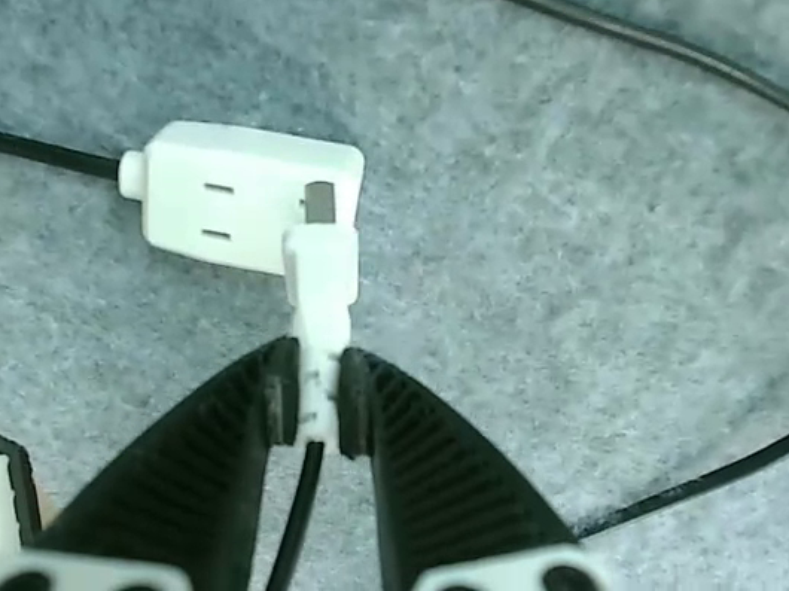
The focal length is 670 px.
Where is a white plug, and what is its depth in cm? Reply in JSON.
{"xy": [221, 188], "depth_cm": 14.9}
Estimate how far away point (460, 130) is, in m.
0.161
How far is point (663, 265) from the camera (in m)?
0.178
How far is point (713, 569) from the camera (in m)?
0.239
